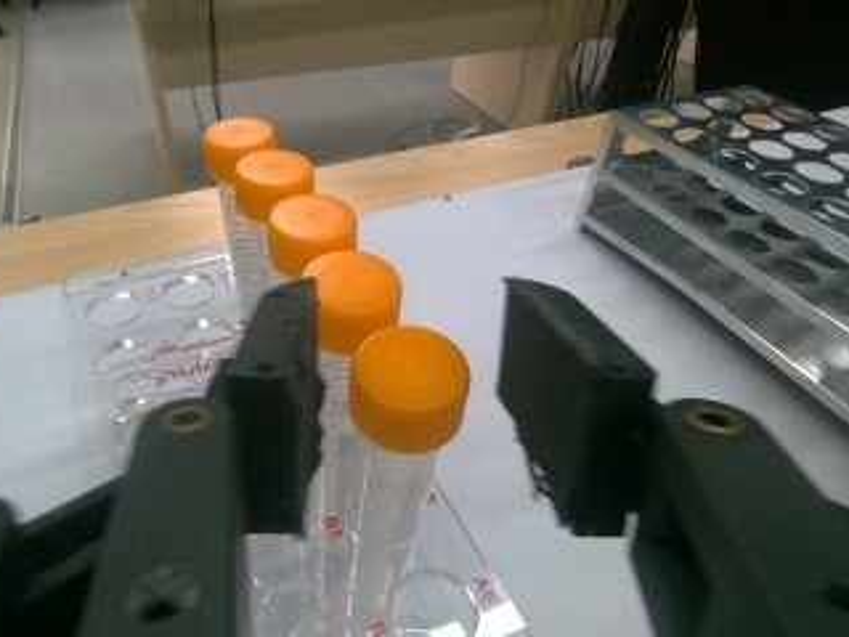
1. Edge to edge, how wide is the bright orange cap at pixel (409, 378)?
Roughly 1.8 centimeters.
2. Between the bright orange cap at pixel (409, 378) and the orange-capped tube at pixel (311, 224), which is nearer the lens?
The bright orange cap.
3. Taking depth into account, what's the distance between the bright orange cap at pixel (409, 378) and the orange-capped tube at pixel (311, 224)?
Roughly 5.4 centimeters.
